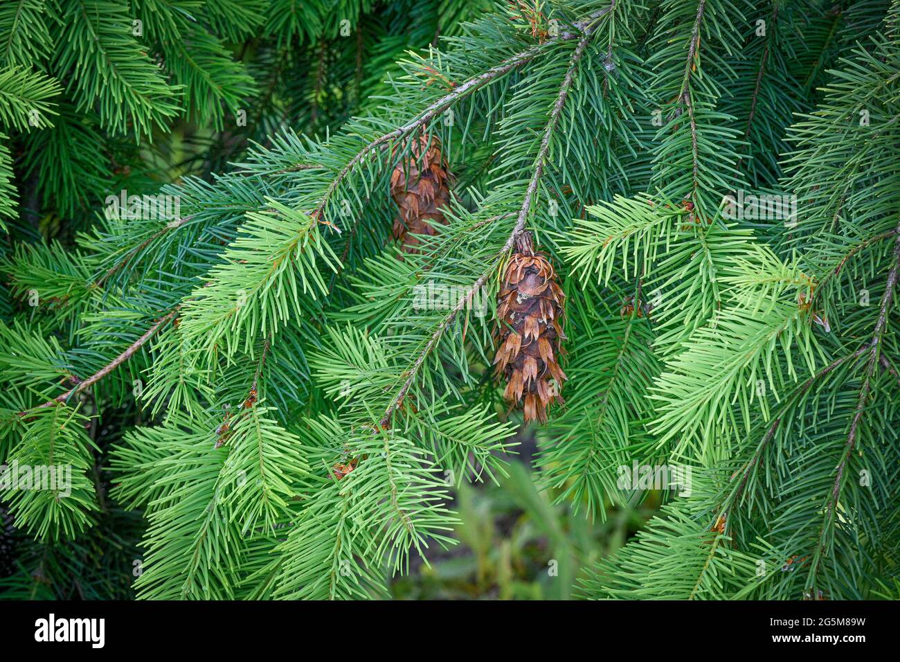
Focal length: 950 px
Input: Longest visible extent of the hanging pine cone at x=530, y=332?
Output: 7.8 cm.
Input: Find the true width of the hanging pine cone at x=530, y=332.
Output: 2.7 cm.
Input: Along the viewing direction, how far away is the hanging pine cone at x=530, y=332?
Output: 38.9 cm.
